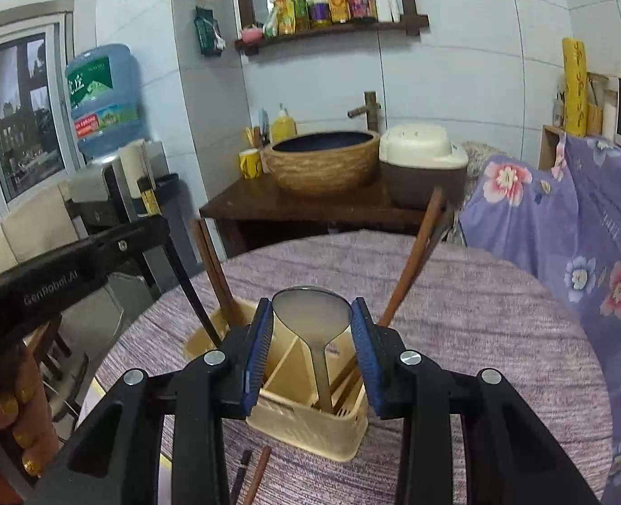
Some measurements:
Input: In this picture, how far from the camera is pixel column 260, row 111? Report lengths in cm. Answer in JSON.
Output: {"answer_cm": 107.5}
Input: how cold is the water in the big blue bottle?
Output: can't tell from a photo
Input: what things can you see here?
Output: there's a gripper, a cream utensil holder with chopsticks, a table with a streaky cloth, a basin, a blue water bottle, a shelf of packages and a purple flowery fabric.
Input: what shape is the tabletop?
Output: the tabletop looks round.
